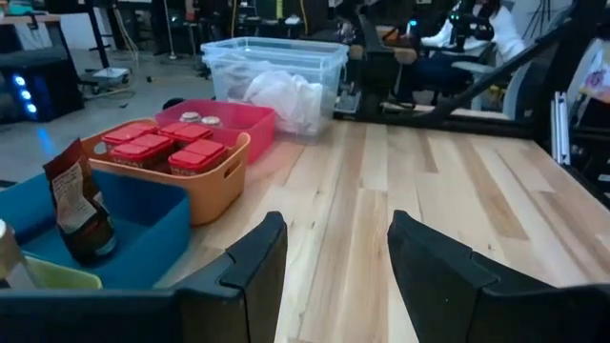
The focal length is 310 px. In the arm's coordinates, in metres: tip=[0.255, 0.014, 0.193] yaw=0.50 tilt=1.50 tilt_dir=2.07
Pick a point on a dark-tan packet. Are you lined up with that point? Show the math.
Dark-tan packet: pixel (80, 202)
Spot straight below the gripper: below the picture
Error right in the picture ≈ -0.231 m
Error up in the picture ≈ 0.172 m
Picture right, in the arm's axes = (cos(yaw), sin(yaw)) = (cos(0.50), sin(0.50)) = (0.878, 0.479)
Picture up, in the arm's axes = (-sin(yaw), cos(yaw)) = (-0.479, 0.878)
Move = error right * picture right + error up * picture up = -0.231 * (0.878, 0.479) + 0.172 * (-0.479, 0.878) = (-0.285, 0.040) m
New position = tip + move = (0.255, 0.014) + (-0.285, 0.040) = (-0.030, 0.054) m
Length of the move = sqrt((-0.285)^2 + 0.040^2) = 0.288 m
Lined up (within 0.02 m)? 0.288 >= 0.02, so no
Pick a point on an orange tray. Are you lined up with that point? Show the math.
Orange tray: pixel (215, 189)
Spot straight below the gripper: below the picture
Error right in the picture ≈ -0.117 m
Error up in the picture ≈ 0.244 m
Picture right, in the arm's axes = (cos(yaw), sin(yaw)) = (cos(0.50), sin(0.50)) = (0.878, 0.479)
Picture up, in the arm's axes = (-sin(yaw), cos(yaw)) = (-0.479, 0.878)
Move = error right * picture right + error up * picture up = -0.117 * (0.878, 0.479) + 0.244 * (-0.479, 0.878) = (-0.220, 0.158) m
New position = tip + move = (0.255, 0.014) + (-0.220, 0.158) = (0.035, 0.172) m
Length of the move = sqrt((-0.220)^2 + 0.158^2) = 0.271 m
Lined up (within 0.02 m)? 0.271 >= 0.02, so no
